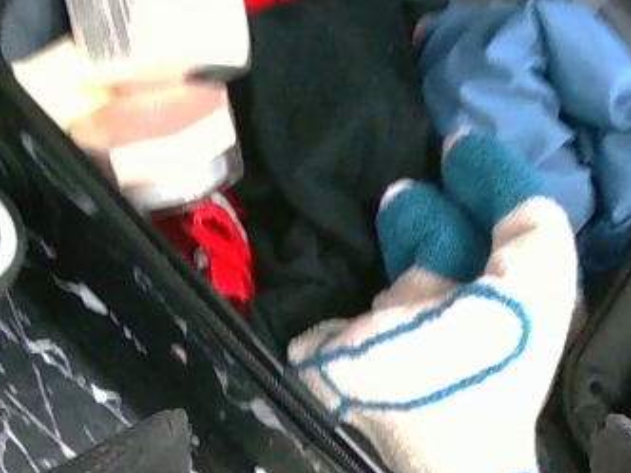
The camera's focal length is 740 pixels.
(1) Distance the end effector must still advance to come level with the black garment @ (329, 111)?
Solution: approx. 7.3 in
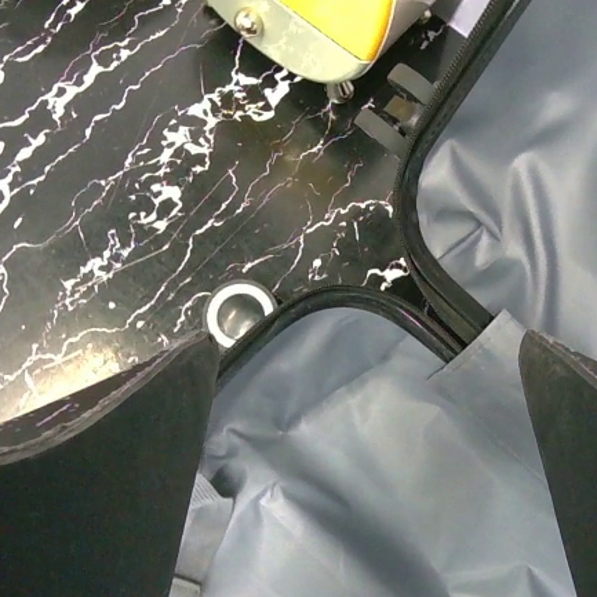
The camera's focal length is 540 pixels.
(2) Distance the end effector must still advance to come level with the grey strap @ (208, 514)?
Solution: approx. 1.0 in
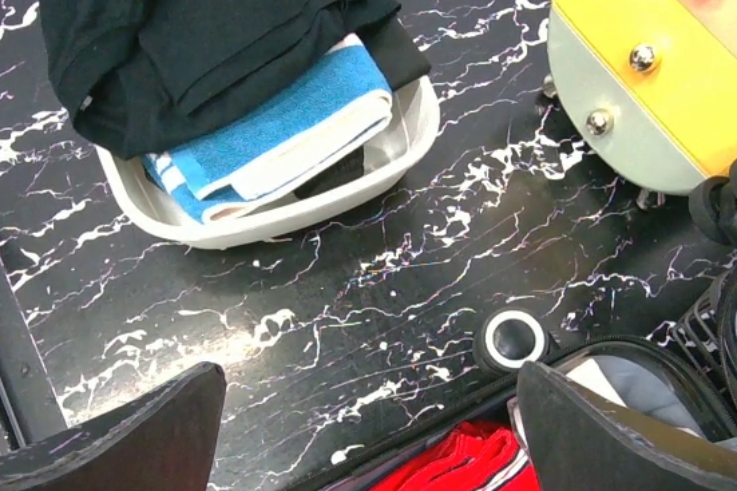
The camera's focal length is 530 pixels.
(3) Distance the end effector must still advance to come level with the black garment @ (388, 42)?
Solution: approx. 14.4 in
